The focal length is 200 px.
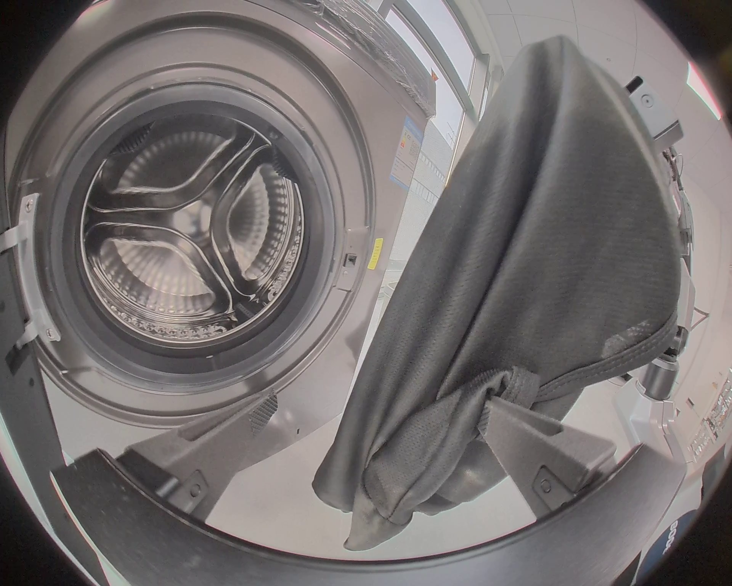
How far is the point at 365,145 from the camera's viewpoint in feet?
0.731

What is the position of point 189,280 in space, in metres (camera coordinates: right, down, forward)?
(-0.396, -0.026, 0.353)

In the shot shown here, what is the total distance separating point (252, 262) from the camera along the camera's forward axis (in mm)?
467

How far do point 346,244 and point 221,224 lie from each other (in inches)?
12.23

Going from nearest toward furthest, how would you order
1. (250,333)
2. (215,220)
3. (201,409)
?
(201,409) → (250,333) → (215,220)

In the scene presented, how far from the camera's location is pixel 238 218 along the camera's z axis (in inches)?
15.60

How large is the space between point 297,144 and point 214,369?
0.283 metres

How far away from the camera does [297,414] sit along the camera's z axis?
35.4cm

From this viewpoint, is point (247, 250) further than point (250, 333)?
Yes

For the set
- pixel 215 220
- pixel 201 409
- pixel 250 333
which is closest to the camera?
pixel 201 409

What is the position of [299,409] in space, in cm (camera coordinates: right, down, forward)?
(-13.4, 23.7, 35.3)

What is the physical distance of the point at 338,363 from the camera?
1.279 feet

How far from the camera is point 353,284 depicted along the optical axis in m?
0.329

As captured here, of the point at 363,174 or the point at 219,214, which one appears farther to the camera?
the point at 219,214

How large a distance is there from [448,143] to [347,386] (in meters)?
2.057

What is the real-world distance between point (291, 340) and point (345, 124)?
29.7cm

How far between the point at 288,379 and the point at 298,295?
0.141 m

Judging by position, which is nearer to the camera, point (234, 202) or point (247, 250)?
point (234, 202)

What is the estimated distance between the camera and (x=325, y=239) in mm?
253

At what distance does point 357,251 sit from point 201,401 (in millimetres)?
309

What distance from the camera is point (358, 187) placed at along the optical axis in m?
0.254

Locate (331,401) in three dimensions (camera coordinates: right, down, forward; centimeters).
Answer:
(-8.3, 26.4, 43.9)

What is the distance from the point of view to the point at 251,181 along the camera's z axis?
0.380 m
